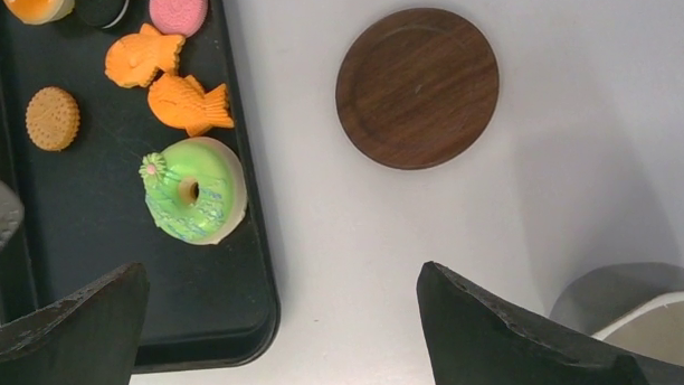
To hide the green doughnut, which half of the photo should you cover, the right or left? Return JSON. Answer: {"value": "left"}
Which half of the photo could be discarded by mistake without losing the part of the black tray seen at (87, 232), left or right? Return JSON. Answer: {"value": "right"}
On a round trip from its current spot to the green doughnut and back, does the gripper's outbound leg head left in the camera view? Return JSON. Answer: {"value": "yes"}
